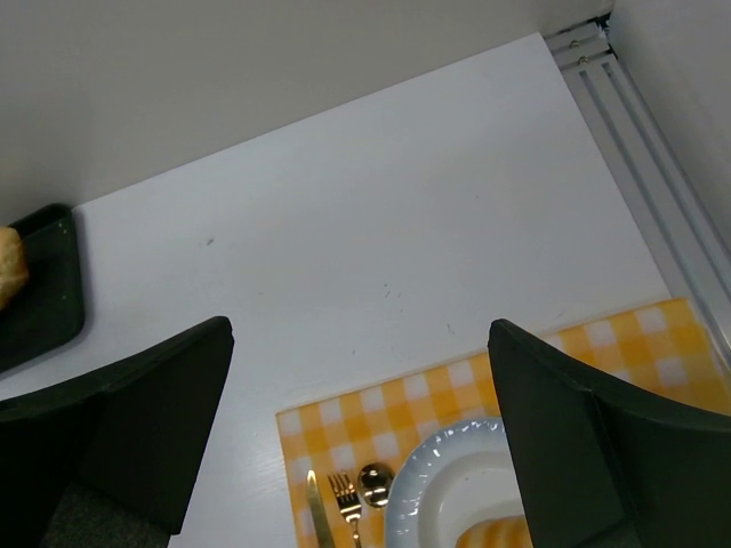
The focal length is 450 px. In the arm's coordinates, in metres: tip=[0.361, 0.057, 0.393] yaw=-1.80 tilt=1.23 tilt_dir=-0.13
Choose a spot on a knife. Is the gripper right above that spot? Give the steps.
Knife: at (313, 496)
Going straight down, the gripper lands at: (464, 399)
Gap right in the image ~ -0.170 m
Gap up in the image ~ -0.099 m
Image right, in the arm's axes = (cos(yaw), sin(yaw)) = (cos(-1.80), sin(-1.80)) = (-0.227, -0.974)
Image up, in the arm's axes = (-sin(yaw), cos(yaw)) = (0.974, -0.227)
Move = gap right * image right + gap up * image up = -0.170 * (-0.227, -0.974) + (-0.099) * (0.974, -0.227) = (-0.058, 0.188) m
New position = tip + move = (0.361, 0.057) + (-0.058, 0.188) = (0.303, 0.245) m
Length of the move = sqrt((-0.058)**2 + 0.188**2) = 0.197 m
Lined up (within 0.02 m)? 0.197 >= 0.02, so no
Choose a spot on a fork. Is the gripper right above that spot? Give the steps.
Fork: at (344, 490)
Going straight down, the gripper lands at: (464, 399)
Gap right in the image ~ -0.134 m
Gap up in the image ~ -0.093 m
Image right, in the arm's axes = (cos(yaw), sin(yaw)) = (cos(-1.80), sin(-1.80)) = (-0.227, -0.974)
Image up, in the arm's axes = (-sin(yaw), cos(yaw)) = (0.974, -0.227)
Move = gap right * image right + gap up * image up = -0.134 * (-0.227, -0.974) + (-0.093) * (0.974, -0.227) = (-0.060, 0.152) m
New position = tip + move = (0.361, 0.057) + (-0.060, 0.152) = (0.301, 0.209) m
Length of the move = sqrt((-0.060)**2 + 0.152**2) = 0.163 m
Lined up (within 0.02 m)? 0.163 >= 0.02, so no
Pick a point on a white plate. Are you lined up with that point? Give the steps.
White plate: at (455, 484)
Going straight down, the gripper lands at: (464, 399)
Gap right in the image ~ -0.014 m
Gap up in the image ~ -0.083 m
Image right, in the arm's axes = (cos(yaw), sin(yaw)) = (cos(-1.80), sin(-1.80)) = (-0.227, -0.974)
Image up, in the arm's axes = (-sin(yaw), cos(yaw)) = (0.974, -0.227)
Move = gap right * image right + gap up * image up = -0.014 * (-0.227, -0.974) + (-0.083) * (0.974, -0.227) = (-0.078, 0.032) m
New position = tip + move = (0.361, 0.057) + (-0.078, 0.032) = (0.283, 0.089) m
Length of the move = sqrt((-0.078)**2 + 0.032**2) = 0.084 m
Lined up (within 0.02 m)? 0.084 >= 0.02, so no
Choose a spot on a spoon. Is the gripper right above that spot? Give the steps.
Spoon: at (377, 476)
Going straight down, the gripper lands at: (464, 399)
Gap right in the image ~ -0.094 m
Gap up in the image ~ -0.077 m
Image right, in the arm's axes = (cos(yaw), sin(yaw)) = (cos(-1.80), sin(-1.80)) = (-0.227, -0.974)
Image up, in the arm's axes = (-sin(yaw), cos(yaw)) = (0.974, -0.227)
Move = gap right * image right + gap up * image up = -0.094 * (-0.227, -0.974) + (-0.077) * (0.974, -0.227) = (-0.054, 0.109) m
New position = tip + move = (0.361, 0.057) + (-0.054, 0.109) = (0.307, 0.166) m
Length of the move = sqrt((-0.054)**2 + 0.109**2) = 0.122 m
Lined up (within 0.02 m)? 0.122 >= 0.02, so no
